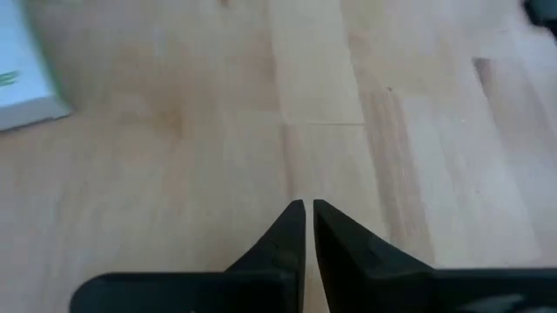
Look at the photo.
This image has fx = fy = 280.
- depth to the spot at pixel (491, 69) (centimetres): 18.0
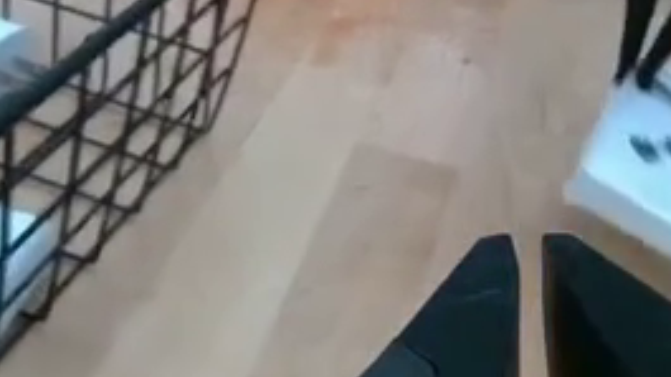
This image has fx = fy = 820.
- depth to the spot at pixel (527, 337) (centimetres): 29.8
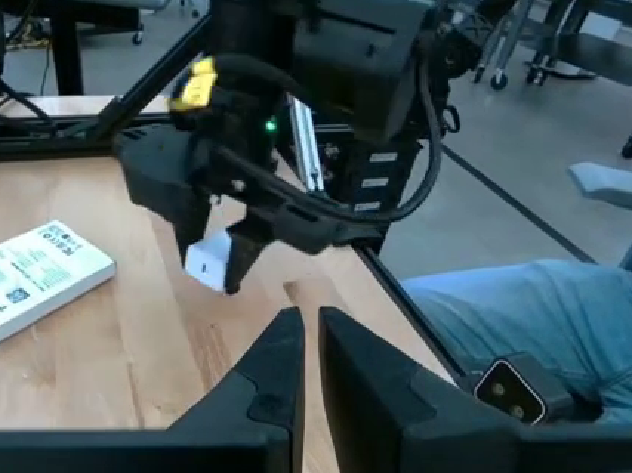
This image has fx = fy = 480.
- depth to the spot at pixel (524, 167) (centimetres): 275.6
